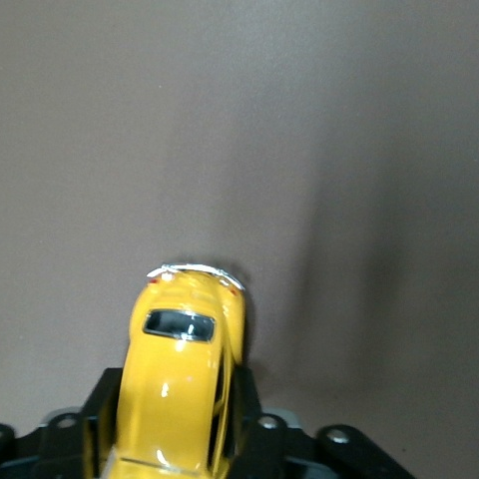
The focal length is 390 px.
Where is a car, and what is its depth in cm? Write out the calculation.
Pixel: (189, 313)
Endpoints: (123, 367), (231, 380)
Size in pixels = √((231 − 123)² + (380 − 367)²) = 109 px
Physical size ≈ 4.0 cm
Depth = focal length × physical size / size in pixels = 390 × 4.0 / 109 = 14.3 cm
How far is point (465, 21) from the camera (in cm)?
16.9
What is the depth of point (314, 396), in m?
0.16
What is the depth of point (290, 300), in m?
0.17
